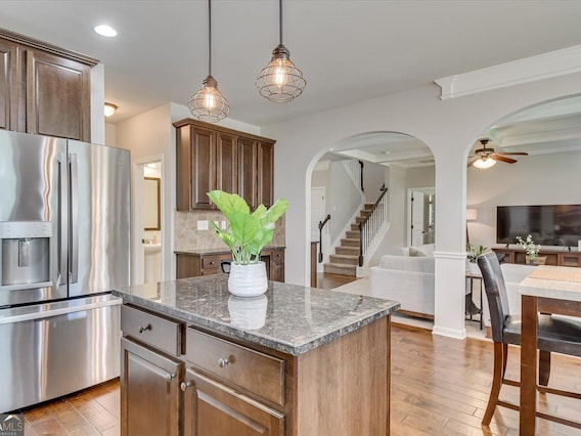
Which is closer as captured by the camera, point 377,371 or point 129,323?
point 377,371

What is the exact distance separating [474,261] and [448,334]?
1.54m

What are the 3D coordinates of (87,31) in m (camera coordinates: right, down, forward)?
(-1.62, -1.49, 2.76)

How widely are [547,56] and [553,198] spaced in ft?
17.1

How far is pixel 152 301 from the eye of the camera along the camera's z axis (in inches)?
60.7

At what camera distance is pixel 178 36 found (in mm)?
2845

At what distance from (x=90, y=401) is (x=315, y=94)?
374cm

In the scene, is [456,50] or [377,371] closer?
[377,371]

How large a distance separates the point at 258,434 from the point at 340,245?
331 inches

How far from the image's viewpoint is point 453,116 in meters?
3.81

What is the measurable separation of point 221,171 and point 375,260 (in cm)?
547

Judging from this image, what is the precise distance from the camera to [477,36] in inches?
114

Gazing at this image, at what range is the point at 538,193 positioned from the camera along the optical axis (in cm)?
748

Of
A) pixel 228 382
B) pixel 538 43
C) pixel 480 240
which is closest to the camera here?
pixel 228 382

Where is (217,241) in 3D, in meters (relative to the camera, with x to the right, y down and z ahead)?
(-1.05, 0.33, 4.97)

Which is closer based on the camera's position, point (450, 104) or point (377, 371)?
point (377, 371)

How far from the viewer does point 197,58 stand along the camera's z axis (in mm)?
3265

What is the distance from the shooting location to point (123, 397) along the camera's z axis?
5.78 ft

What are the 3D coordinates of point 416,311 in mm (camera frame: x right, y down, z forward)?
(1587, 1176, 4394)

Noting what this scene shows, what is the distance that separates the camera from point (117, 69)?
11.4 feet

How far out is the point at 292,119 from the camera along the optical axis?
5266 mm

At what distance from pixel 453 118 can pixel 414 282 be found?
199 centimetres

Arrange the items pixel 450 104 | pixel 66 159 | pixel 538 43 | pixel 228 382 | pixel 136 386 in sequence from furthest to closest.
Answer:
pixel 450 104
pixel 538 43
pixel 66 159
pixel 136 386
pixel 228 382
